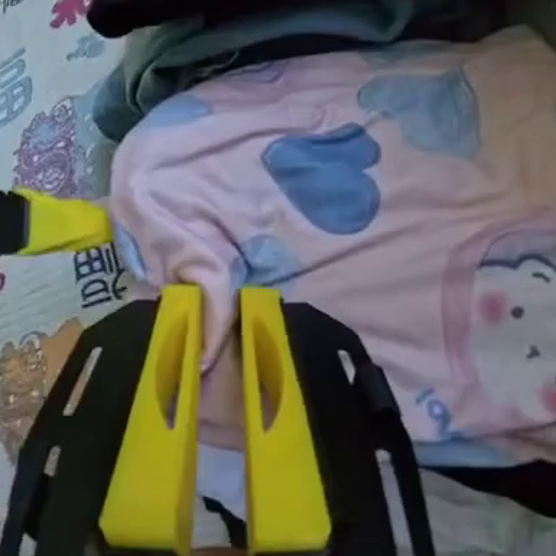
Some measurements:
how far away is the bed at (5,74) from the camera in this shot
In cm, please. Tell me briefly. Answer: About 44.9 cm from the camera.
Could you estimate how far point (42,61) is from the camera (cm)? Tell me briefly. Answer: 43.8 cm, roughly.
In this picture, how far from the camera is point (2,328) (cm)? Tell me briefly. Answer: Looks like 38.5 cm.
